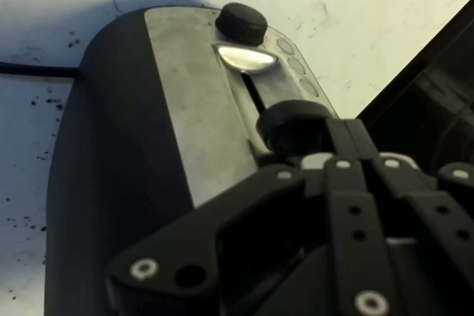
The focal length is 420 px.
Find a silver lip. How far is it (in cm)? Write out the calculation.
Position in the image: (247, 59)
Opposite edges: (216, 54), (274, 65)
Apparent size = √((274 − 216)² + (65 − 54)²) = 59 px
Actual size ≈ 3.2 cm
Depth = focal length × actual size ÷ apparent size = 420 × 3.2 ÷ 59 = 22.8 cm
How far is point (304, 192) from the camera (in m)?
0.121
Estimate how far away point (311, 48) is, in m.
0.316
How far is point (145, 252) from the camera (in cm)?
9.0
